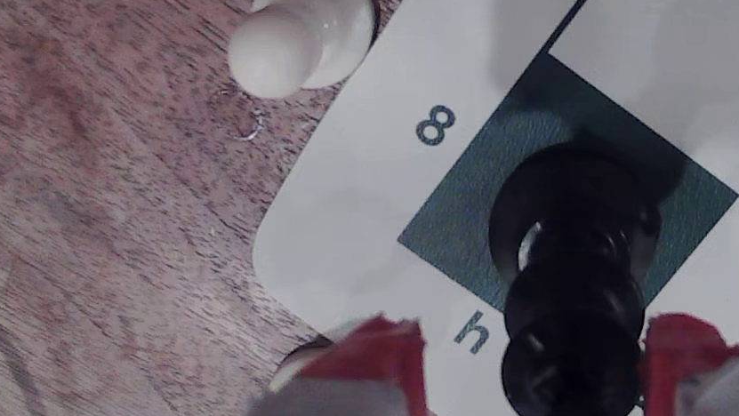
What's the 3D distance pixel (x=389, y=60) to pixel (x=71, y=103), in centimeters? Return JSON.
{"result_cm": 5.2}

What's the 3D distance pixel (x=51, y=21) to pixel (x=64, y=85), in centimeters? Return JSON.
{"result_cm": 1.0}

What's the 3D distance pixel (x=726, y=49) to pixel (x=148, y=344), in centimeters? Return JSON.
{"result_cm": 10.3}

So how far away from us is pixel (x=389, y=60) in this picture, in centimeters? Return JSON.
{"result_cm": 15.4}

